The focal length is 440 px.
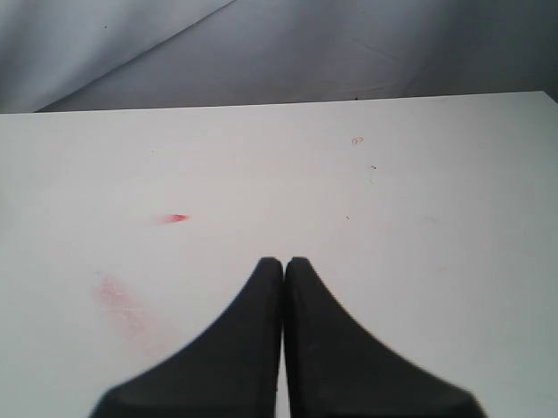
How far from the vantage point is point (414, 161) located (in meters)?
0.52

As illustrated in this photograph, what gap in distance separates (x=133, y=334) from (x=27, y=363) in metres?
0.07

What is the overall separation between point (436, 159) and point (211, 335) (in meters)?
0.49

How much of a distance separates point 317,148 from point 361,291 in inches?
9.75

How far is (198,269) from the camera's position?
39.4cm

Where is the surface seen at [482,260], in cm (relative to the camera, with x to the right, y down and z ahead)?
(17.4, 4.3, 38.1)

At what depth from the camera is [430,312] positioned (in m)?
0.34

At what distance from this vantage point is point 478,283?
0.36 meters

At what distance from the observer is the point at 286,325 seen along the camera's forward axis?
0.345ft

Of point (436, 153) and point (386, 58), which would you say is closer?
point (436, 153)

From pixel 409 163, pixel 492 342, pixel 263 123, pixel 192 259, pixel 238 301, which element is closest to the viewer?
pixel 238 301

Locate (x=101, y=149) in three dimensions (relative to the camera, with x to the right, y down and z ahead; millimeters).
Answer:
(-242, -81, 596)

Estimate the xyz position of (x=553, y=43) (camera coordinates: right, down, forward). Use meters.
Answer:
(0.564, -0.342, 0.898)

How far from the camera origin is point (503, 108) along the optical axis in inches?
24.35

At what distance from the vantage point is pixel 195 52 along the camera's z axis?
95.2 centimetres

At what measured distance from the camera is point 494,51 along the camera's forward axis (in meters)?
0.92

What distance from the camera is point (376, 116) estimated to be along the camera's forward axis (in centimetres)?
62.4

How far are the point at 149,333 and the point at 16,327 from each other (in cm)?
10.9

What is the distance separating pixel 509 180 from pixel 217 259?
32.2 cm

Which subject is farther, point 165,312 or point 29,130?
point 29,130

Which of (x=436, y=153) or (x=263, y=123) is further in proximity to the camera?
(x=263, y=123)

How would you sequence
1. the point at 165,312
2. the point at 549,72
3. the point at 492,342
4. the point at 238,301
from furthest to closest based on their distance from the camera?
1. the point at 549,72
2. the point at 165,312
3. the point at 492,342
4. the point at 238,301

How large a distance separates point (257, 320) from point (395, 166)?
1.494ft
